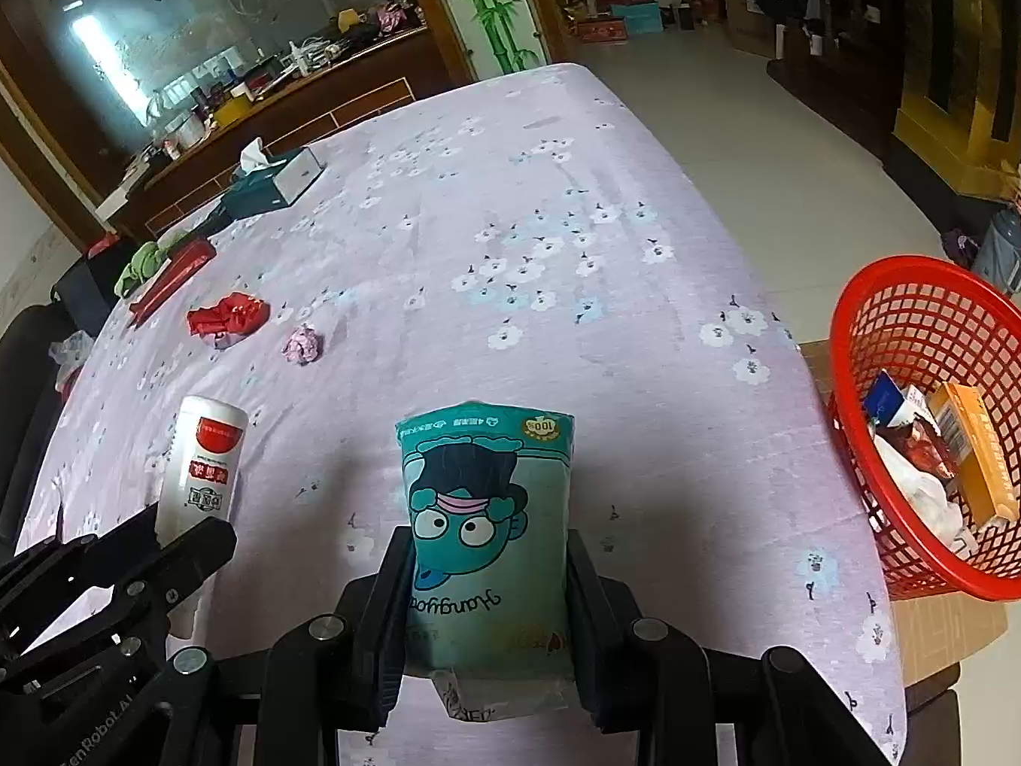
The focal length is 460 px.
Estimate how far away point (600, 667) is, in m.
0.072
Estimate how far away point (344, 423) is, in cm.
28.8
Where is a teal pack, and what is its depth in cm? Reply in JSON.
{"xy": [490, 518], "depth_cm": 10.4}
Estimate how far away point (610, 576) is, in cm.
18.6
